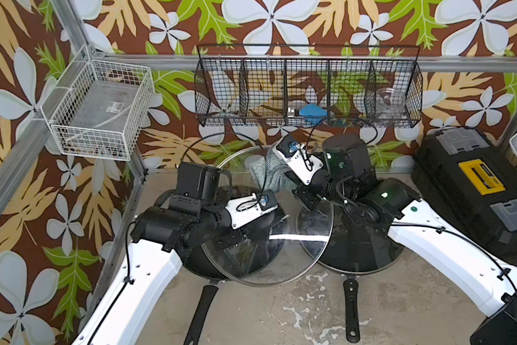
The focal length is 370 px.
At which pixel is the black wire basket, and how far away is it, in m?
(356, 86), 0.989 m
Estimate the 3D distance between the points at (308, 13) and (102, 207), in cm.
76.0
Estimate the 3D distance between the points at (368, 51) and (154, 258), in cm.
76.0
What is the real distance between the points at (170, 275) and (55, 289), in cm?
51.4
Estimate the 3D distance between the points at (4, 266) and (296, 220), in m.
0.63
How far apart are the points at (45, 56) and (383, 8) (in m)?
0.77
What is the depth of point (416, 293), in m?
0.95
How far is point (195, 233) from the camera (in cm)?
52.4
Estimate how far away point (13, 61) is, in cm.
70.8
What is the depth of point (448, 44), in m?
0.93
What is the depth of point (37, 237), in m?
0.77
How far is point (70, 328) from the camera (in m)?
0.89
